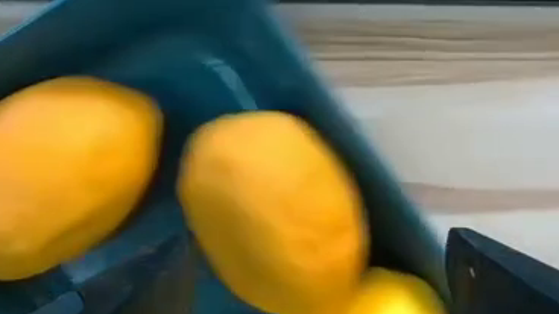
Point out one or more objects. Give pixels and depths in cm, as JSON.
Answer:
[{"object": "yellow fruits", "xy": [272, 219], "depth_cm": 14.8}]

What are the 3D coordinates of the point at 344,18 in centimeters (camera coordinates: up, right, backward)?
(6.0, 2.8, -21.4)

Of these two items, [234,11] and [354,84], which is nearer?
[234,11]

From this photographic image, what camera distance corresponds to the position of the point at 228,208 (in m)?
0.15

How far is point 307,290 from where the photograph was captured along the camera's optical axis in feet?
0.51

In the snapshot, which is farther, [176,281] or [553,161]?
[553,161]

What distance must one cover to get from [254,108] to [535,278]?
136mm

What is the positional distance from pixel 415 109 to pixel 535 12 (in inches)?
2.99

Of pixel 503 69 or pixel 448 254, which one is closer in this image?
pixel 448 254

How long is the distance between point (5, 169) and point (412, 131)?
6.14 inches

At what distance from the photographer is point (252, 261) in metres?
0.15

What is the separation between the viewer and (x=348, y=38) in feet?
0.70

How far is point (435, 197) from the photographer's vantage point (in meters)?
0.21

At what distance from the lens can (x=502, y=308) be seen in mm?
80

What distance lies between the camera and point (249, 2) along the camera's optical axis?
0.15m

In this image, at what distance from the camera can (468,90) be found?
22.0 cm

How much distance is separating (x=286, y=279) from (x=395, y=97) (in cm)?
10.2

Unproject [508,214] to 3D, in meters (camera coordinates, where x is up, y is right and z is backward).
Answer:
(-0.026, 0.102, -0.218)
